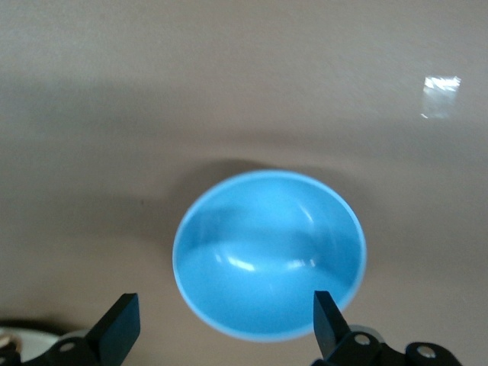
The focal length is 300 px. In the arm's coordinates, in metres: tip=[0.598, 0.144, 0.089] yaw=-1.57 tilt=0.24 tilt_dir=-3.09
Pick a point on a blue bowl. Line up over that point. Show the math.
Blue bowl: at (270, 238)
Going straight down, the gripper lands at: (232, 227)
Gap right in the picture ≈ 0.032 m
Gap up in the picture ≈ -0.012 m
Picture right, in the arm's axes = (cos(yaw), sin(yaw)) = (cos(-1.57), sin(-1.57)) = (0.001, -1.000)
Picture up, in the arm's axes = (-sin(yaw), cos(yaw)) = (1.000, 0.001)
Move = gap right · picture right + gap up · picture up = 0.032 · (0.001, -1.000) + (-0.012) · (1.000, 0.001) = (-0.012, -0.032) m
New position = tip + move = (0.598, 0.144) + (-0.012, -0.032) = (0.586, 0.112) m
Distance to move = √((-0.012)² + (-0.032)²) = 0.034 m
Lined up to begin with (within 0.02 m)? 0.034 ≥ 0.02, so no
